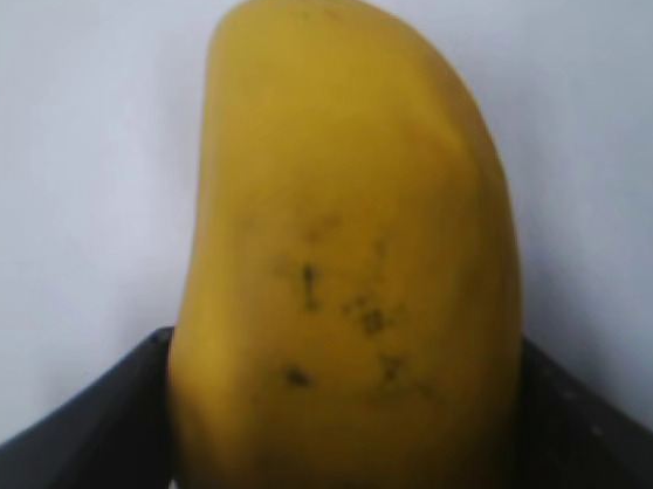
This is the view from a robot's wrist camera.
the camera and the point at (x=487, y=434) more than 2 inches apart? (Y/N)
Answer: Y
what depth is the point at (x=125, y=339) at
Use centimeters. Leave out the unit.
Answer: 14
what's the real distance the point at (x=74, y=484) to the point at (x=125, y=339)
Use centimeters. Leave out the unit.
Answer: 7
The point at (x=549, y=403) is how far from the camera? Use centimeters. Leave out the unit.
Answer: 9
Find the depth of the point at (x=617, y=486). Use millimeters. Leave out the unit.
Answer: 71
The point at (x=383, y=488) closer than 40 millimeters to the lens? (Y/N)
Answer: N
